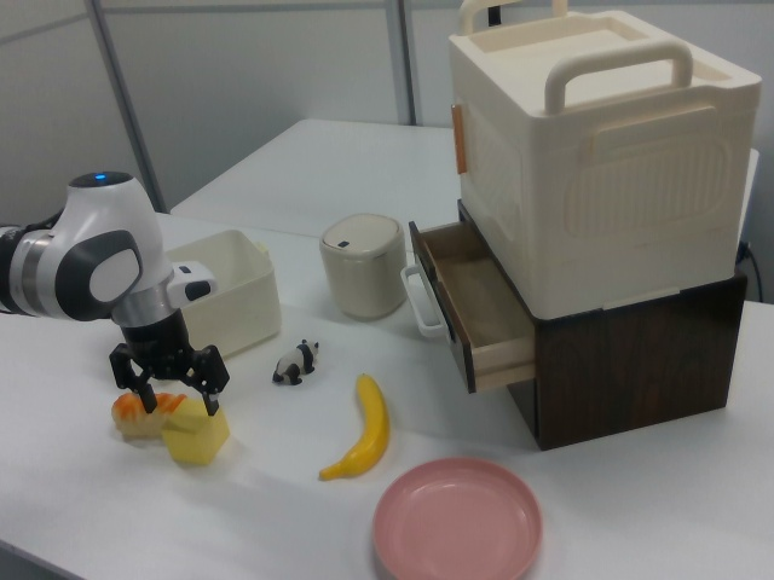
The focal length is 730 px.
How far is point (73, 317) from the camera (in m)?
0.766
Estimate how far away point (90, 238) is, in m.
0.770
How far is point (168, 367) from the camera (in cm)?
93.8
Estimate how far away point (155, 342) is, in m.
0.901
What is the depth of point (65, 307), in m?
0.755
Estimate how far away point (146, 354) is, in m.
0.908
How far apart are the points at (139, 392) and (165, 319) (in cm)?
13.8
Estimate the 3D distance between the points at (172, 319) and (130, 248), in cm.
13.6
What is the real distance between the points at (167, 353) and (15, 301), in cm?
19.5
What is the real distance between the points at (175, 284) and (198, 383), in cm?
14.6
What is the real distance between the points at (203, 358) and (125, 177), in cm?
24.6
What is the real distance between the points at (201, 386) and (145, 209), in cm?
25.0
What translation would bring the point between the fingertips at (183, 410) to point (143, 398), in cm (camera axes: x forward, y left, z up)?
-1.4, 5.0, 1.9
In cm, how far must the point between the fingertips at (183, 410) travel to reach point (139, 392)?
6.3
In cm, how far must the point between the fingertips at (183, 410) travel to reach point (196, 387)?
6.7
